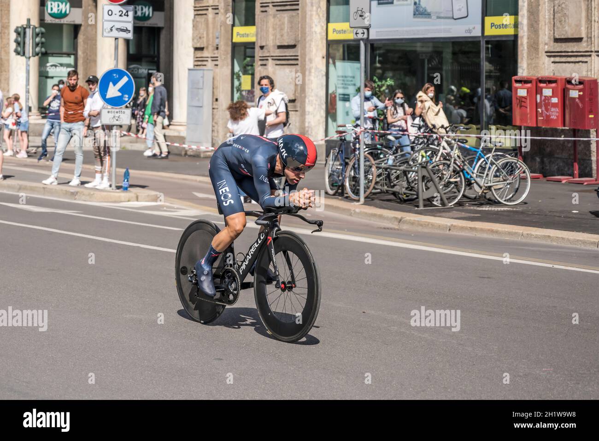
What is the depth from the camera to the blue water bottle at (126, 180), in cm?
1570.3
